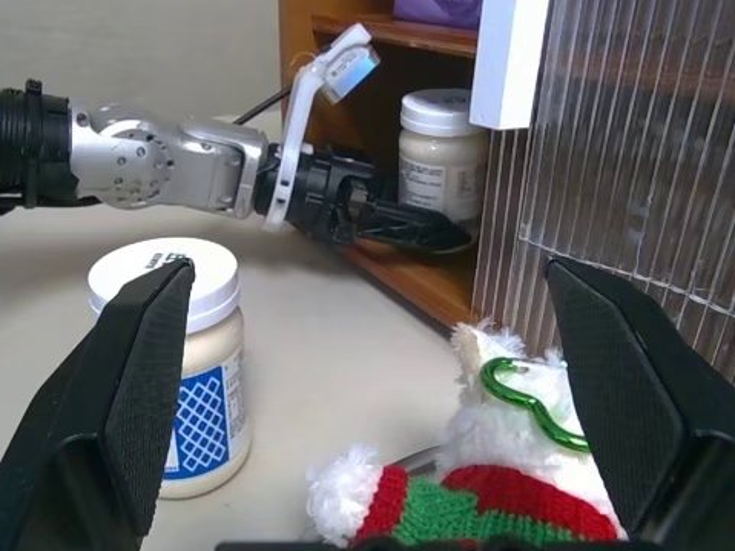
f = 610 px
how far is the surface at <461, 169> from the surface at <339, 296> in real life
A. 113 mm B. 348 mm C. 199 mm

A.

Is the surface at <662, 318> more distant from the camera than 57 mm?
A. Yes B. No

A.

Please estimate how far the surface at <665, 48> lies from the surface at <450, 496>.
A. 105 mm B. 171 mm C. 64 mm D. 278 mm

B.

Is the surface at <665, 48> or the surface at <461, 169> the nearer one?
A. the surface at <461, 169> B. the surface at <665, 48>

B.

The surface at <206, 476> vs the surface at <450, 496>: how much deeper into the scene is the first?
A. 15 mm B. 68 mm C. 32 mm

B.

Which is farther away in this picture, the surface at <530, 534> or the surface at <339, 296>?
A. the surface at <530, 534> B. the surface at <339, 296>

B.

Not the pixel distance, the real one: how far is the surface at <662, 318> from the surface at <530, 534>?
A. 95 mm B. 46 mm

A.

